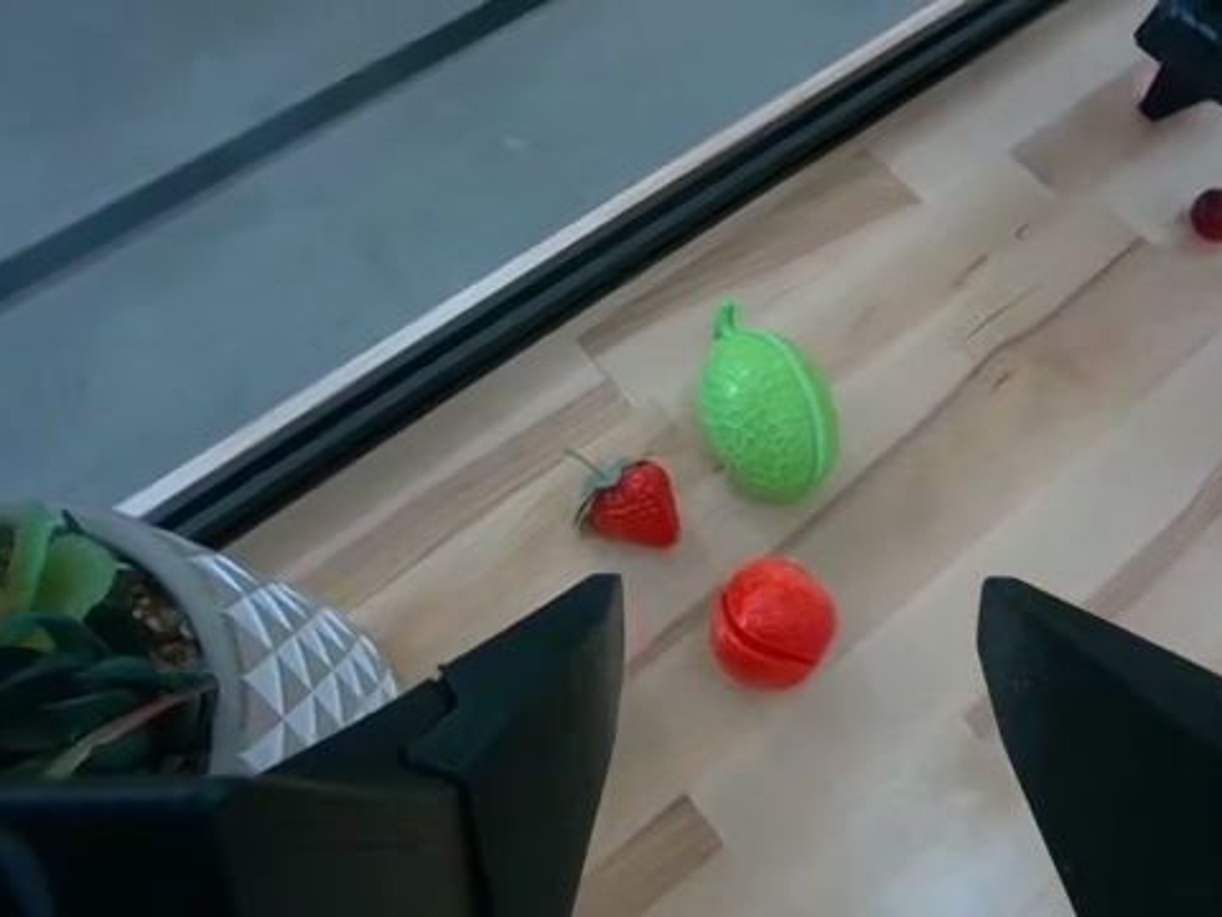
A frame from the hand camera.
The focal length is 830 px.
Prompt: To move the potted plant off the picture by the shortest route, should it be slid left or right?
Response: left

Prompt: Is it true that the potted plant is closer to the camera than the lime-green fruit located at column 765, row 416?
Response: yes

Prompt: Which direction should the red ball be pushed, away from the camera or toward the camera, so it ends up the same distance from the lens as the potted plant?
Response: toward the camera

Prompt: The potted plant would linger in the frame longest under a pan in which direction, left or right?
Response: left

